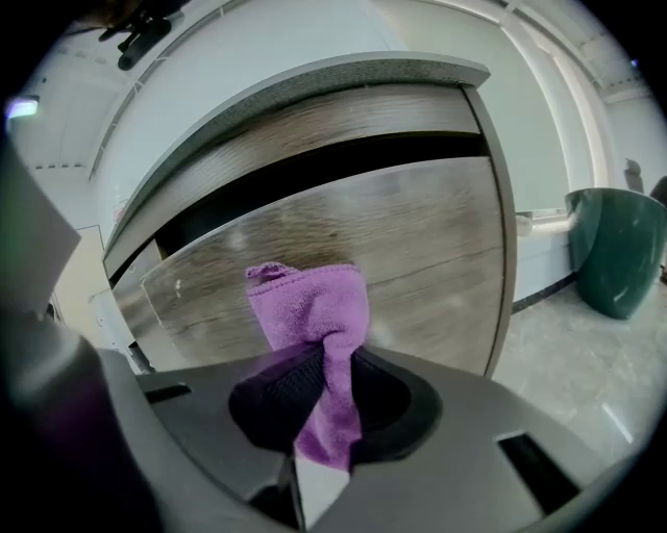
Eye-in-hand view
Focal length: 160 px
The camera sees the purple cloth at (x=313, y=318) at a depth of 0.10 m.
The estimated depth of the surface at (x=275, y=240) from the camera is 0.10 m.
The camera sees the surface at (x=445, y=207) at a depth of 0.10 m.
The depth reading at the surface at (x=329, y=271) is 0.11 m.
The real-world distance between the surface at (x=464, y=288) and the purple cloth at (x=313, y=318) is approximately 0.12 m.
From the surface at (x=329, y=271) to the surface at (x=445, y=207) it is 0.10 m.
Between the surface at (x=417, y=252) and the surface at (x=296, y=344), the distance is 0.11 m.
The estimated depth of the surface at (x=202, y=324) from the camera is 0.12 m.
